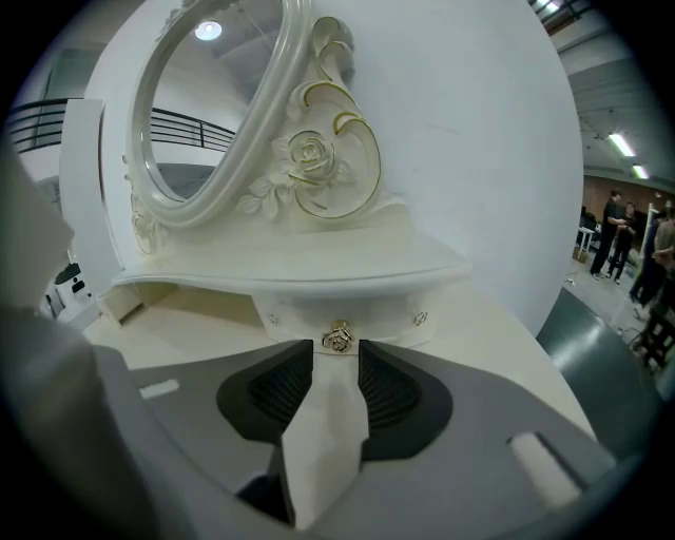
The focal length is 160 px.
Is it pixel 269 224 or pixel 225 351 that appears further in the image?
pixel 269 224

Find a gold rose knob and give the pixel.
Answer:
[338,339]

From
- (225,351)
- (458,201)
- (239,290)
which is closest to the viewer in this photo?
(239,290)

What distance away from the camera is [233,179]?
19.0cm

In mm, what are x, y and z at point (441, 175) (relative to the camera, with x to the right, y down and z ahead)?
(145, -128, 184)

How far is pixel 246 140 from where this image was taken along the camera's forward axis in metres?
0.17

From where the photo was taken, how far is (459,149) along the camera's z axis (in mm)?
165

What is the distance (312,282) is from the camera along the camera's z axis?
11.0 centimetres

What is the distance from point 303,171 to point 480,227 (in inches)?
11.06

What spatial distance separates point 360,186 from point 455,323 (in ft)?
0.68

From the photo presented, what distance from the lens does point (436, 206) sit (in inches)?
7.90

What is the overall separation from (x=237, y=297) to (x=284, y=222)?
16.5 centimetres

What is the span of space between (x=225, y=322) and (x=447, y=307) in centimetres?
31.6

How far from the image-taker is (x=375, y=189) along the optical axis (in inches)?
7.54

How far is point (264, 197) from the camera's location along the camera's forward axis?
214 mm

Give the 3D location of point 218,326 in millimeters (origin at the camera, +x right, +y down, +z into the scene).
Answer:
(-179, 89, 198)

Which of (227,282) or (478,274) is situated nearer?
(227,282)

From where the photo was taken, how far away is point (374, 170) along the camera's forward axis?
0.18m
